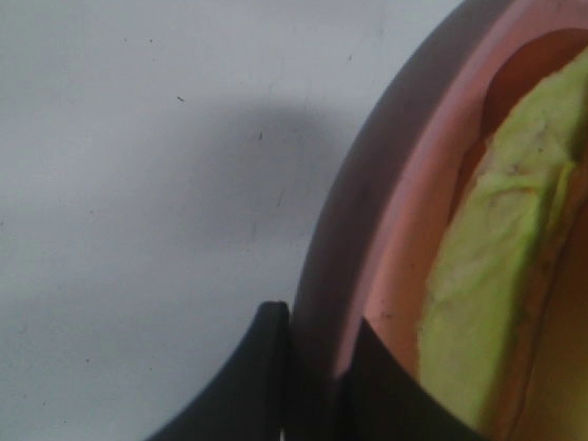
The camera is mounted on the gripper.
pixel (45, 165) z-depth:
0.226 m.
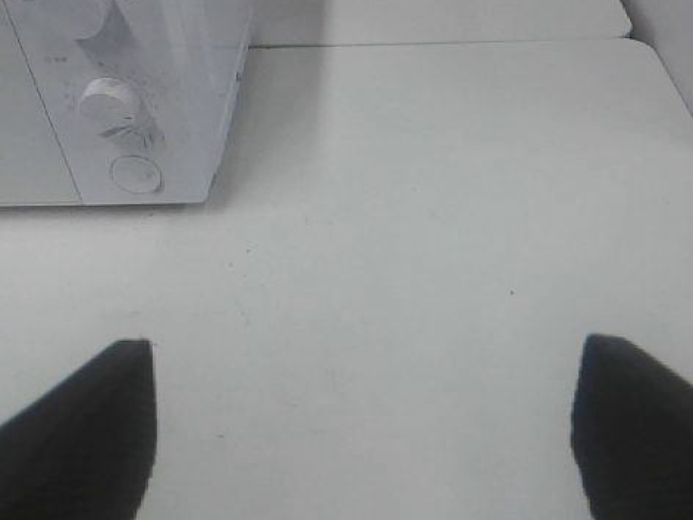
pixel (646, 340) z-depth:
0.461 m.
